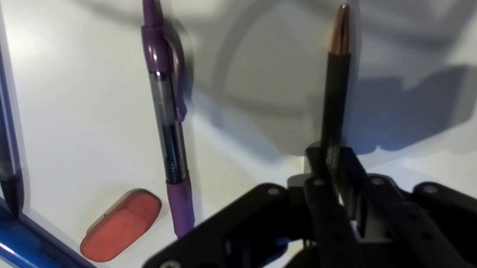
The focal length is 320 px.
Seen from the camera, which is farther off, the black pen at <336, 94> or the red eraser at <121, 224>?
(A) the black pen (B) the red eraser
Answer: (B) the red eraser
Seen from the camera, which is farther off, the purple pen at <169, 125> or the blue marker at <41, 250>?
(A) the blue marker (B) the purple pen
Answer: (A) the blue marker
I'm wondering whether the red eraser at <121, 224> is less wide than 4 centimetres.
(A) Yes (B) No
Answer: (A) Yes
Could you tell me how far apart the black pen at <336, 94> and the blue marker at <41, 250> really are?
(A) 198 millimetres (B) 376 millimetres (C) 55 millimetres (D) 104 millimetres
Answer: (A) 198 millimetres
